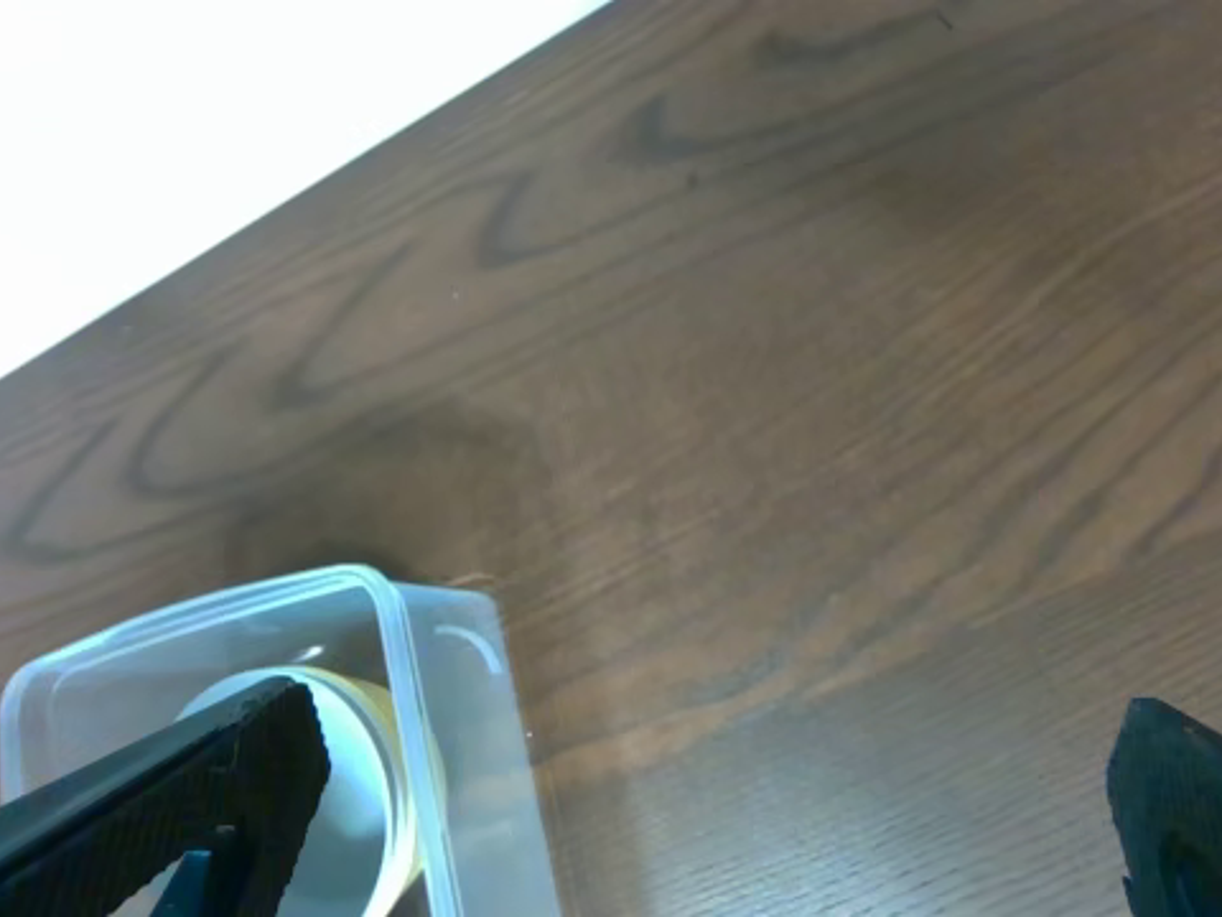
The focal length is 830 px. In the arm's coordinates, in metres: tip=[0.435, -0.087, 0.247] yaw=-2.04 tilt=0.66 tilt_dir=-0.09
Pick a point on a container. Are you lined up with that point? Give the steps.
Container: at (411, 638)
Where the gripper would land if lowered straight down: (879, 652)
Error right in the image ≈ -0.155 m
Error up in the image ≈ 0.005 m
Image right, in the arm's axes = (cos(yaw), sin(yaw)) = (cos(-2.04), sin(-2.04)) = (-0.452, -0.892)
Image up, in the arm's axes = (-sin(yaw), cos(yaw)) = (0.892, -0.452)
Move = error right × image right + error up × image up = -0.155 × (-0.452, -0.892) + 0.005 × (0.892, -0.452) = (0.075, 0.136) m
Target = tip + move = (0.435, -0.087) + (0.075, 0.136) = (0.510, 0.049) m
Length of the move = √(0.075² + 0.136²) = 0.155 m
Lined up (within 0.02 m)? 0.155 ≥ 0.02, so no
